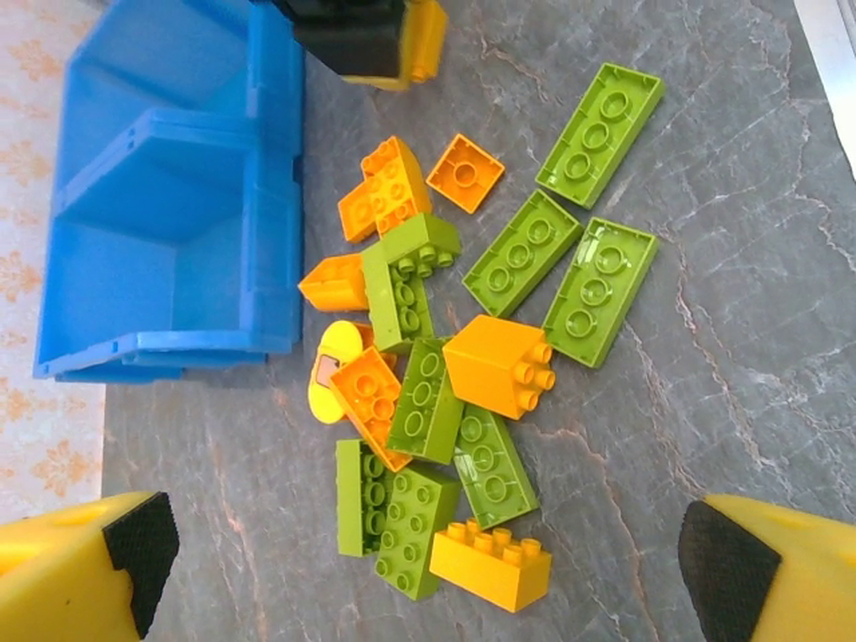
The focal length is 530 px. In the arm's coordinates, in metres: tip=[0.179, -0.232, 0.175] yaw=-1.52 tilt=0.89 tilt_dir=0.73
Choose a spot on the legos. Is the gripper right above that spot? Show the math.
Legos: at (442, 388)
Going straight down, the gripper lands at: (677, 461)
Gap right in the picture ≈ -0.099 m
Gap up in the picture ≈ 0.035 m
Picture right, in the arm's axes = (cos(yaw), sin(yaw)) = (cos(-1.52), sin(-1.52)) = (0.051, -0.999)
Picture up, in the arm's axes = (-sin(yaw), cos(yaw)) = (0.999, 0.051)
Move = gap right · picture right + gap up · picture up = -0.099 · (0.051, -0.999) + 0.035 · (0.999, 0.051) = (0.030, 0.101) m
Goal = tip + move = (0.179, -0.232) + (0.030, 0.101) = (0.209, -0.131) m
Length of the move = √(0.030² + 0.101²) = 0.105 m
Lined up (within 0.02 m)? 0.105 ≥ 0.02, so no
